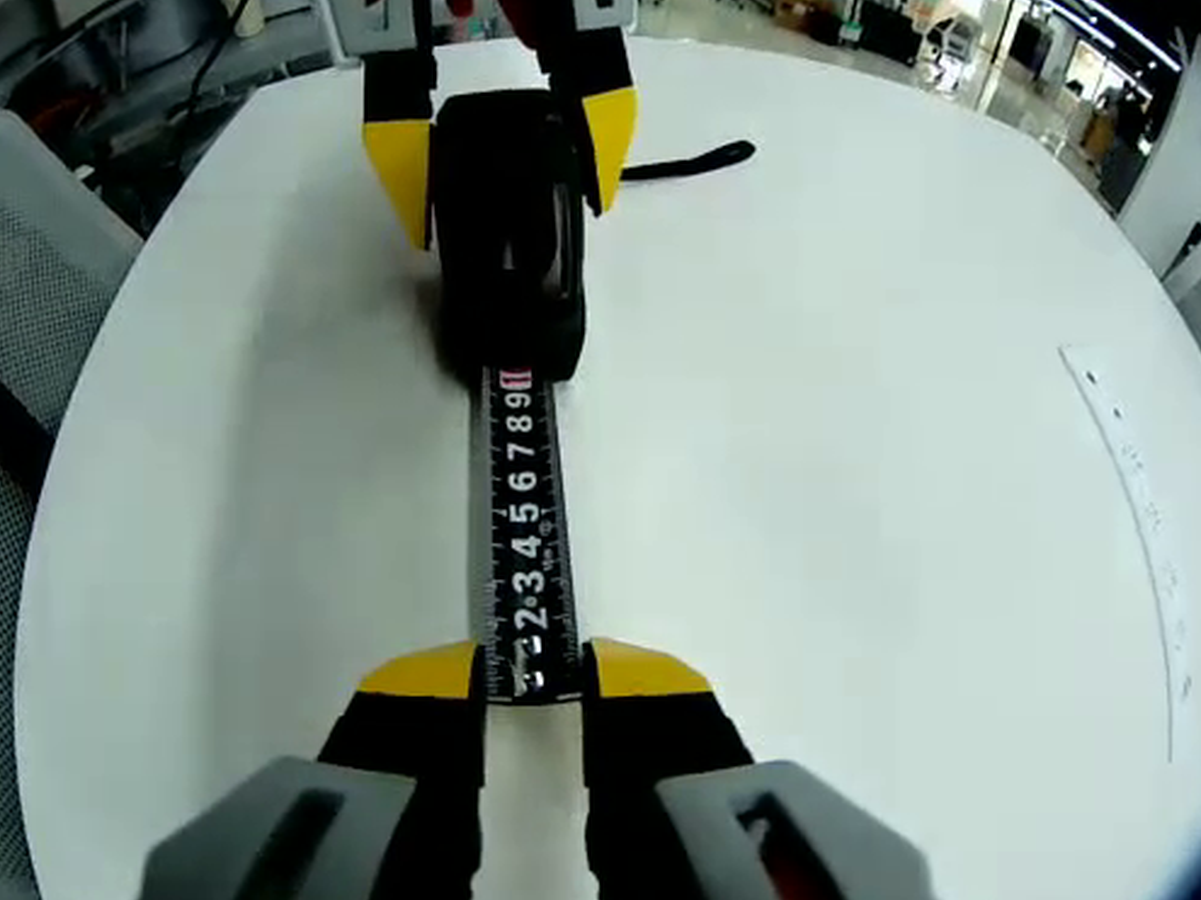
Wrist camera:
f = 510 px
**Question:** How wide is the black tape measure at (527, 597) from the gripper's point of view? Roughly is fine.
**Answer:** 2cm.

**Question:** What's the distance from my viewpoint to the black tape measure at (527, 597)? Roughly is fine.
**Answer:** 12cm.

